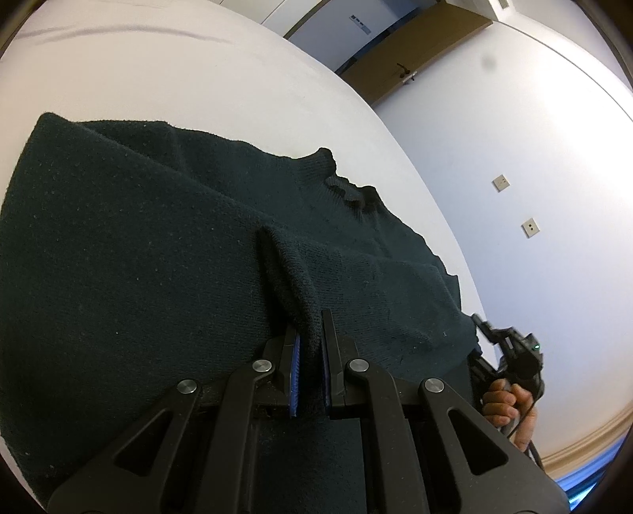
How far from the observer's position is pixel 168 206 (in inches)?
4.33

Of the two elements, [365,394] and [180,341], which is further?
[180,341]

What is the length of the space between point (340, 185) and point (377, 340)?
0.165m

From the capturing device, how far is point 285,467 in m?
0.087

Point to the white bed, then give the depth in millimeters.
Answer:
(166, 75), 173 millimeters

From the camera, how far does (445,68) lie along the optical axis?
1.563m

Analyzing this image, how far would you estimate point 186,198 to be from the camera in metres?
0.118

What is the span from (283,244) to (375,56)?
324.4cm

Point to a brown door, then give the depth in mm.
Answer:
[411,59], 1769 mm

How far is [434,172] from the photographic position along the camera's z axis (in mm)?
1629

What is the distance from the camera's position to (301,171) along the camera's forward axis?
0.712ft

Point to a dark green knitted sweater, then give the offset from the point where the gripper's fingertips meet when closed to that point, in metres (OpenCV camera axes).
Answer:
[118,276], offset (-0.084, -0.026, -0.048)

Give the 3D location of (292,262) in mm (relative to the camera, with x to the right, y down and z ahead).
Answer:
(-10, 3, 131)

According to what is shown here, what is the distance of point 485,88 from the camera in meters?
1.283

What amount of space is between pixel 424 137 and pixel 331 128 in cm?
177.0

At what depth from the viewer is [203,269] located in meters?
0.111

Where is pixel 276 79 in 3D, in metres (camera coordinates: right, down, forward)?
(-0.065, -0.335, 0.373)

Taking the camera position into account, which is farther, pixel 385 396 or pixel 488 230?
pixel 488 230

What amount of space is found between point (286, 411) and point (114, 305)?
0.080 meters

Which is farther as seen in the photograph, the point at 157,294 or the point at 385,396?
the point at 157,294
